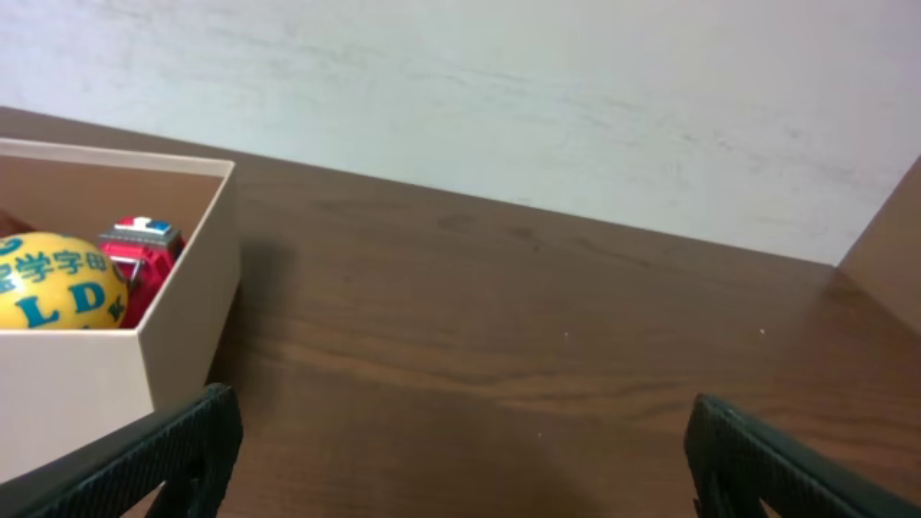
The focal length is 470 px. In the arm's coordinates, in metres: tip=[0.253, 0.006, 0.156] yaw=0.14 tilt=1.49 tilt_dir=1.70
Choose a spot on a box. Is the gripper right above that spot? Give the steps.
Box: at (88, 379)
Where the gripper would land: below the picture
Offset right in the picture ≈ -0.141 m
Offset up in the picture ≈ 0.073 m
Picture right, in the arm's axes = (cos(yaw), sin(yaw)) = (cos(0.14), sin(0.14)) = (0.990, 0.140)
Picture up, in the arm's axes = (-sin(yaw), cos(yaw)) = (-0.140, 0.990)
Move = offset right × picture right + offset up × picture up = -0.141 × (0.990, 0.140) + 0.073 × (-0.140, 0.990) = (-0.150, 0.053) m
Goal = tip + move = (0.253, 0.006) + (-0.150, 0.053) = (0.103, 0.059) m
Distance to move = √((-0.150)² + 0.053²) = 0.159 m
Lined up (within 0.02 m)? 0.159 ≥ 0.02, so no
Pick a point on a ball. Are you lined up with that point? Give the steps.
Ball: at (62, 281)
Where the gripper would land: below the picture
Offset right in the picture ≈ -0.169 m
Offset up in the picture ≈ 0.107 m
Picture right, in the arm's axes = (cos(yaw), sin(yaw)) = (cos(0.14), sin(0.14)) = (0.990, 0.140)
Picture up, in the arm's axes = (-sin(yaw), cos(yaw)) = (-0.140, 0.990)
Move = offset right × picture right + offset up × picture up = -0.169 × (0.990, 0.140) + 0.107 × (-0.140, 0.990) = (-0.182, 0.082) m
Goal = tip + move = (0.253, 0.006) + (-0.182, 0.082) = (0.071, 0.088) m
Distance to move = √((-0.182)² + 0.082²) = 0.200 m
Lined up (within 0.02 m)? 0.200 ≥ 0.02, so no
